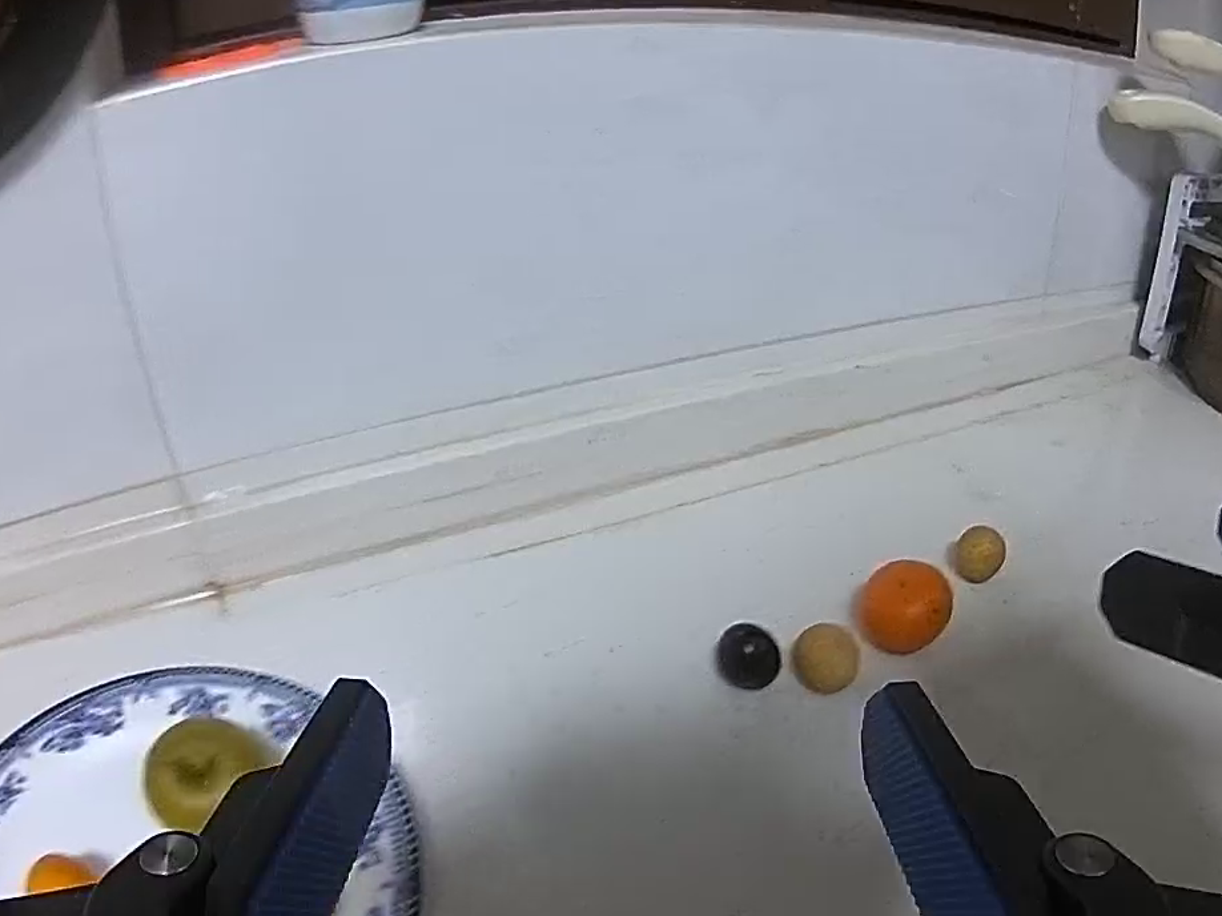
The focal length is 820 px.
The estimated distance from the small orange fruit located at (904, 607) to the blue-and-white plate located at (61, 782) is 371 millimetres.
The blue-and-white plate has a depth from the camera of 270 millimetres.
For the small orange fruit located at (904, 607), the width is 43 millimetres.
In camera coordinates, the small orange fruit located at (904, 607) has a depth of 331 millimetres.
